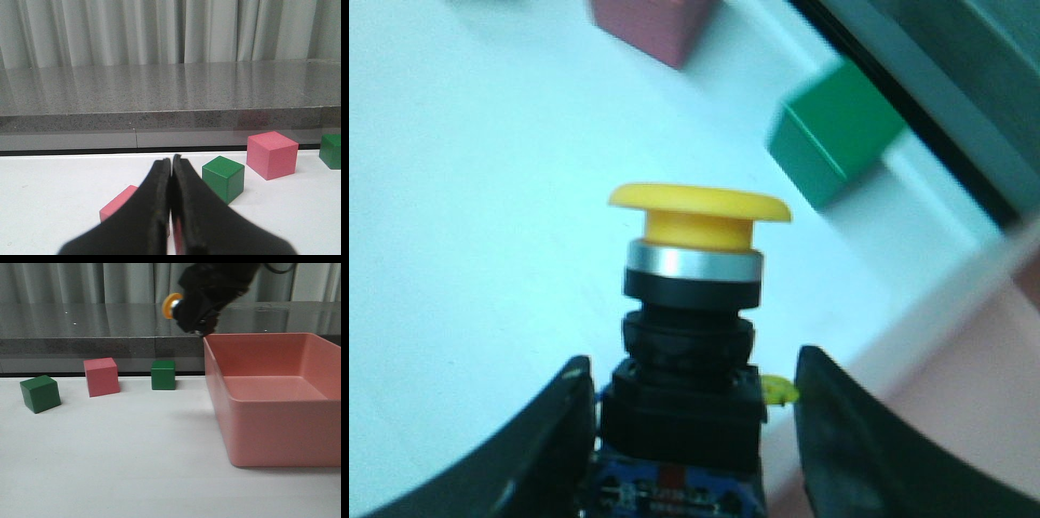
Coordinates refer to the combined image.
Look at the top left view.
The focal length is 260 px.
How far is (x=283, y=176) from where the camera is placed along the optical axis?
46.3cm

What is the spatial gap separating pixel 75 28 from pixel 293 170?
3.122 feet

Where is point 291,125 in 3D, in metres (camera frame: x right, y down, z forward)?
(0.240, 0.018, 0.528)

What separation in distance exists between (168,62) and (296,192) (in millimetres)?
786

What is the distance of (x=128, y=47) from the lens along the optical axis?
110.2cm

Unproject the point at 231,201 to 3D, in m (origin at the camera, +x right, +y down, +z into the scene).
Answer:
(0.095, 0.132, 0.409)

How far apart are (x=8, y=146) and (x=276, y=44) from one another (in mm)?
968

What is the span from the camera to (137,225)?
0.210 feet

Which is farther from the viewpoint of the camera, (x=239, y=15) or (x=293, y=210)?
(x=239, y=15)

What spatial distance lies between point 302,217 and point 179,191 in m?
0.36

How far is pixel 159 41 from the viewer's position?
1.09m

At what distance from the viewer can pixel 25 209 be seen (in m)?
0.41

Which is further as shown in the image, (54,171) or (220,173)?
(54,171)

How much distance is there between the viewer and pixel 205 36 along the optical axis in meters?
1.05

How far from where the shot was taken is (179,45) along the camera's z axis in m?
1.08

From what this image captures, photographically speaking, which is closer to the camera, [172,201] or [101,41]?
[172,201]

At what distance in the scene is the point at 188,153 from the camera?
0.56 metres
